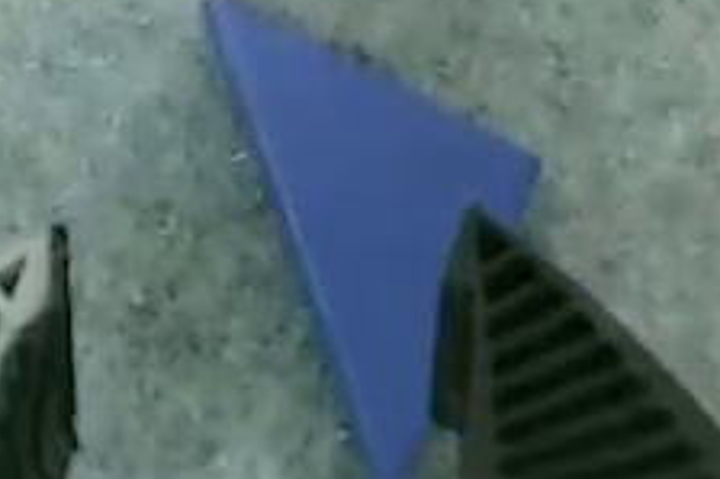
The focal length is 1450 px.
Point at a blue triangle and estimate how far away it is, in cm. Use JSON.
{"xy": [377, 168], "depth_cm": 18.3}
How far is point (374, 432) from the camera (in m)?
0.177
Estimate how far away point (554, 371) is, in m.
0.108
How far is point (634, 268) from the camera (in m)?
0.197
